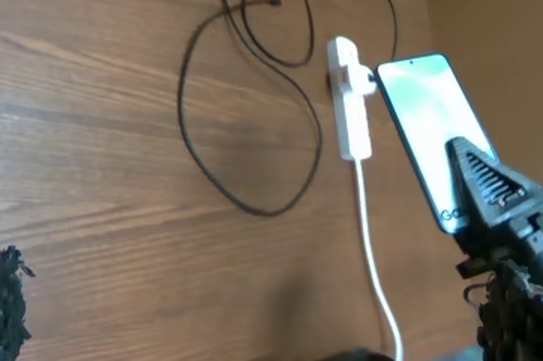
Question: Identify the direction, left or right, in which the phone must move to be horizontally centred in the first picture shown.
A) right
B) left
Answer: B

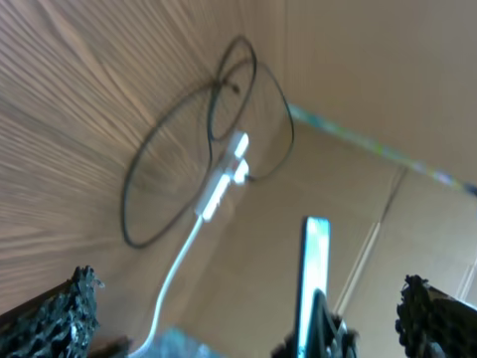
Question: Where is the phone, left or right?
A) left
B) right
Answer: B

